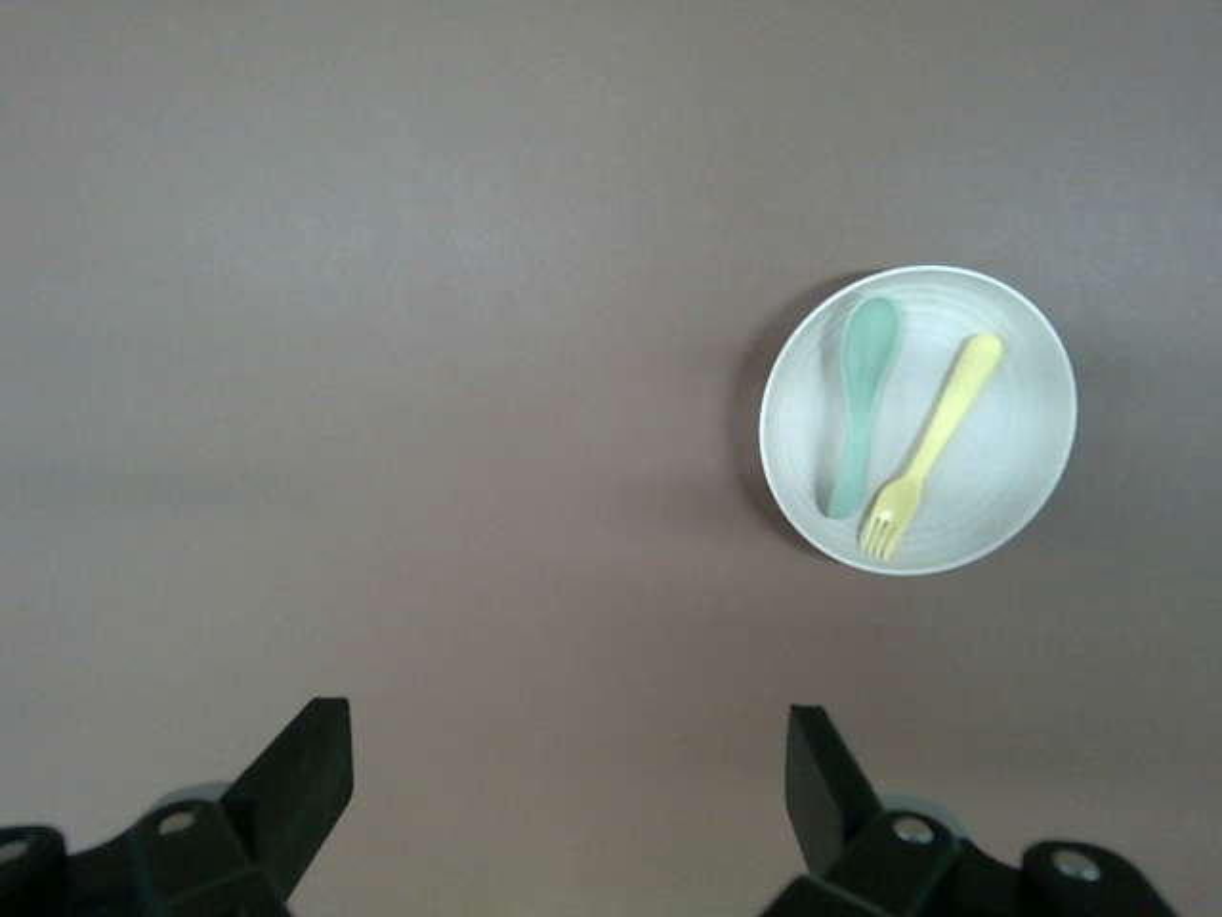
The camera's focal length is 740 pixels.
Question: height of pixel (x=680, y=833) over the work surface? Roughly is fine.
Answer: about 0 centimeters

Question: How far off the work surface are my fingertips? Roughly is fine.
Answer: about 35 centimeters

